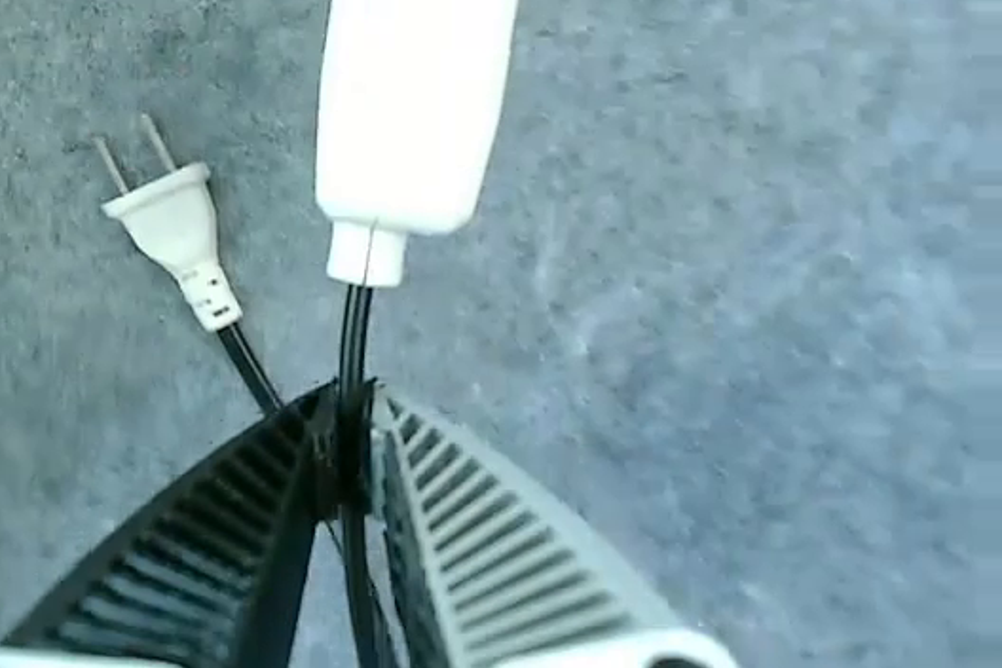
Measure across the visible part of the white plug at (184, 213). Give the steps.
Real size ~ 2.1 cm
Edge pixels: (141, 252), (208, 193)
Apparent size = sqrt((208 - 141)**2 + (252 - 193)**2) = 89 px
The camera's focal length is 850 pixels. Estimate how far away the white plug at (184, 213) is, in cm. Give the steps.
Distance from the camera = focal length * real size / apparent size = 850 * 2.1 / 89 = 20.1 cm
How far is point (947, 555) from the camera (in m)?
0.185
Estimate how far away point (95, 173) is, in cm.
20.7
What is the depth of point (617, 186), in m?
0.185
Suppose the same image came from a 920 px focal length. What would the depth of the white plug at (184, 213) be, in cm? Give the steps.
Distance from the camera = focal length * real size / apparent size = 920 * 2.1 / 89 = 21.7 cm
